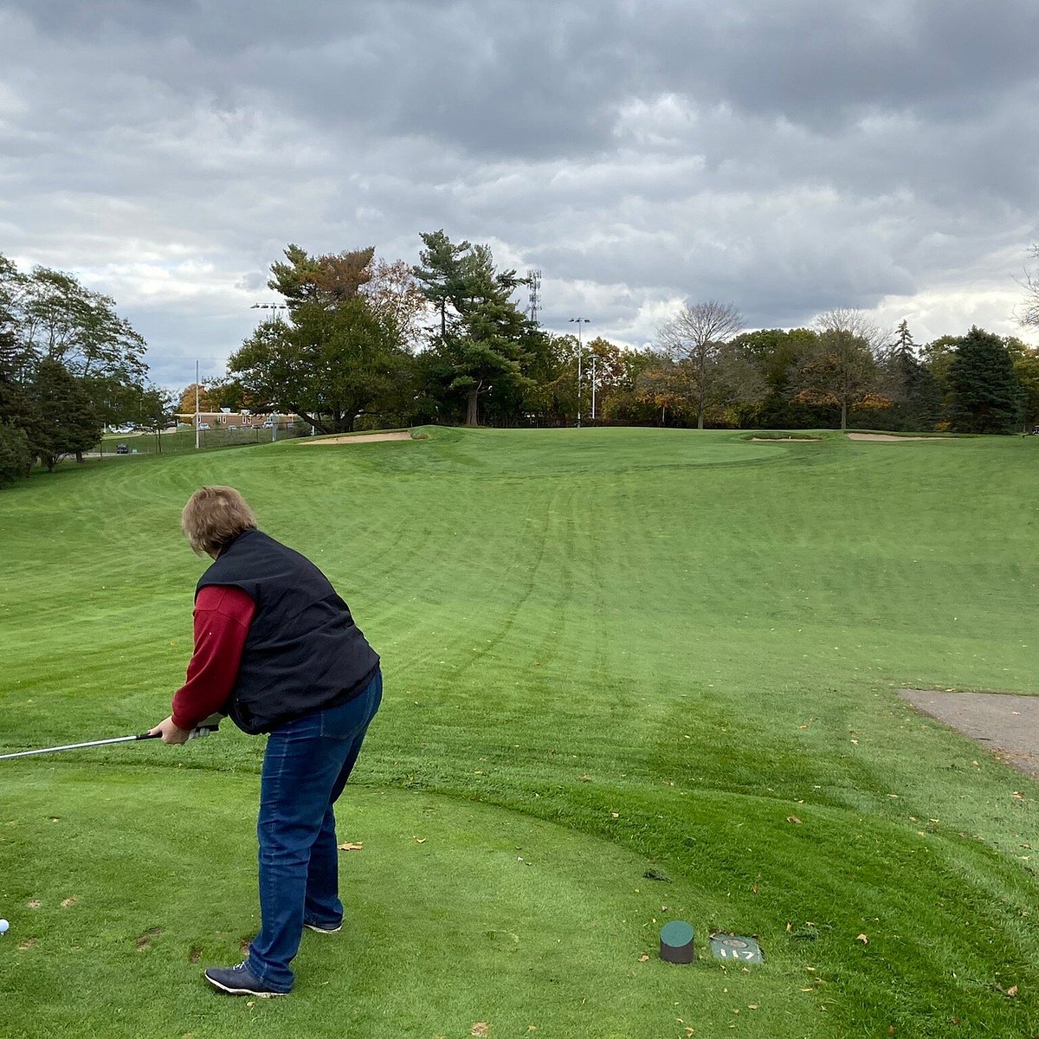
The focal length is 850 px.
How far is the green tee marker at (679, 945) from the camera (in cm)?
393.5
